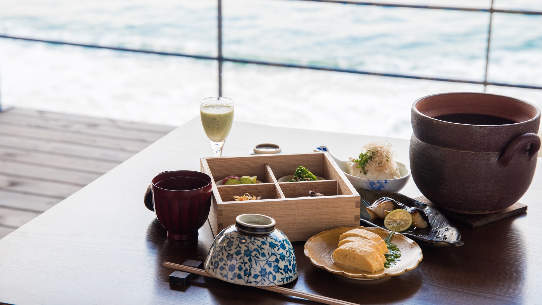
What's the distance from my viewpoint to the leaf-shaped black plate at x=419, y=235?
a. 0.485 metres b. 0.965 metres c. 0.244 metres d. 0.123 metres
b
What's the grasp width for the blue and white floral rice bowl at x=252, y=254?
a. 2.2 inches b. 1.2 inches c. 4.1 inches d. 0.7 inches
c
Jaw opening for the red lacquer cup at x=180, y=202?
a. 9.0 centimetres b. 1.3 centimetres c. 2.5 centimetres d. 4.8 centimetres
a
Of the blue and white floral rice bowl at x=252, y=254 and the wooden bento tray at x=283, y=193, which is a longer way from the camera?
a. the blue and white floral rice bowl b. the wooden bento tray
b
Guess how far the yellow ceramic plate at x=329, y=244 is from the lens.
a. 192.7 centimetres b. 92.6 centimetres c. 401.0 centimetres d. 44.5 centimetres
b
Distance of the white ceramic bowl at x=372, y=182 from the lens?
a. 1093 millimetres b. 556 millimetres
a
